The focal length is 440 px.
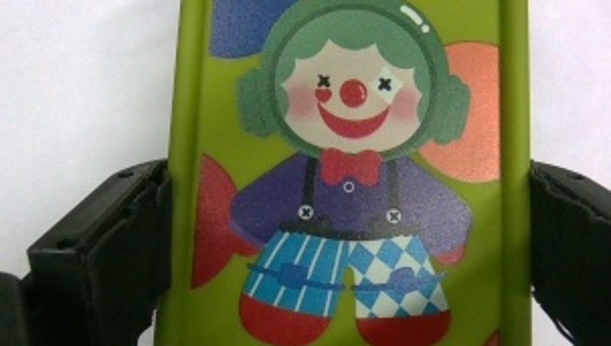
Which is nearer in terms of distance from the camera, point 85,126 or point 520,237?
point 520,237

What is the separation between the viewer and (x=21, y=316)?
5.3cm

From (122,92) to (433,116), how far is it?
5.20 inches

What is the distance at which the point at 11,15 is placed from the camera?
0.185 m

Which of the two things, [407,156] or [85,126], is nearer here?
[407,156]

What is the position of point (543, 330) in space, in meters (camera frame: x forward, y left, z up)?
(0.138, -0.075, -0.050)

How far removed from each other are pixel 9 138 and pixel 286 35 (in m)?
0.140

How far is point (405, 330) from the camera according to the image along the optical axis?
0.080 meters

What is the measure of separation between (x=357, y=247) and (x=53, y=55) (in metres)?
0.162

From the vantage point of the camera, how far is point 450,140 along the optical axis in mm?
84

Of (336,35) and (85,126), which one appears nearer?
(336,35)

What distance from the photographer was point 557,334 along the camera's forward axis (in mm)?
138

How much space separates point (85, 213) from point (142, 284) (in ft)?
0.050

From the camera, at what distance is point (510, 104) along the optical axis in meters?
0.084

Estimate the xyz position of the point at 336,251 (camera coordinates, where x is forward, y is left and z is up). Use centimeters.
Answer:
(8.1, -0.6, -1.5)

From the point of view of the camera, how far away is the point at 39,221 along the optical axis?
158 millimetres

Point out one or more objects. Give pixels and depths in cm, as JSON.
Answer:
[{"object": "case", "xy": [348, 181], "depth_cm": 8.3}]

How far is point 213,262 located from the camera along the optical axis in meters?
0.081
